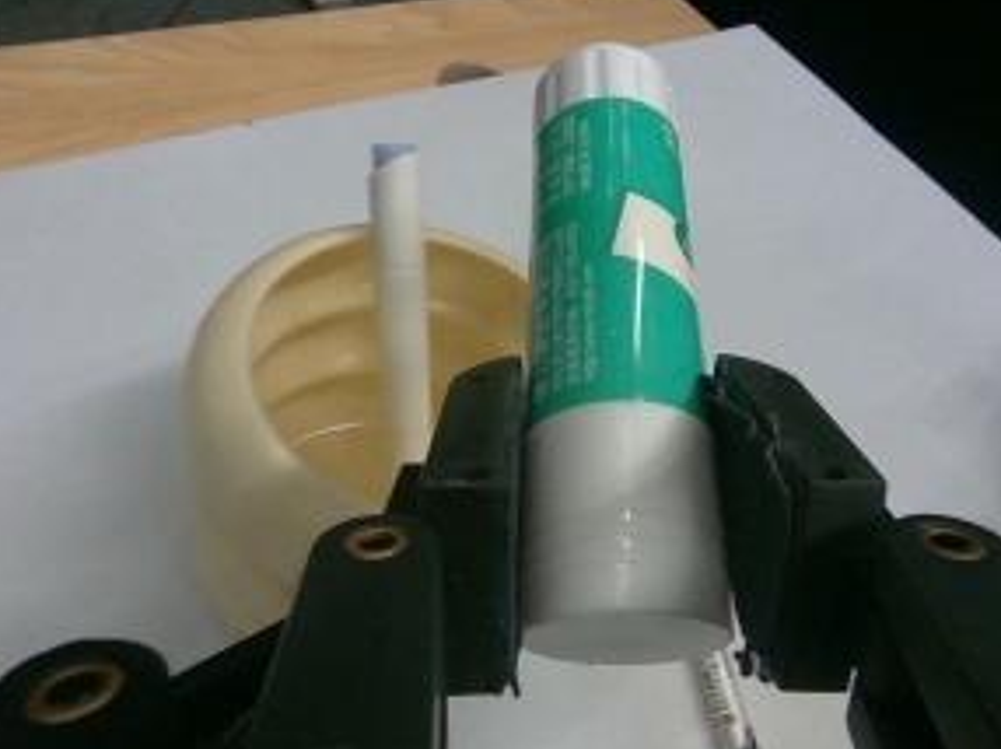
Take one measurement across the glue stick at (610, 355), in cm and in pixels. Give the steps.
True size ≈ 2.4 cm
Edge pixels: (529, 364), (703, 346)
Size in the image = √((703 − 529)² + (364 − 346)²) = 175 px
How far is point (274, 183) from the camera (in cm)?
31.9
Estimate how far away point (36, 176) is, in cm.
28.2
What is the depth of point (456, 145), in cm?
37.2
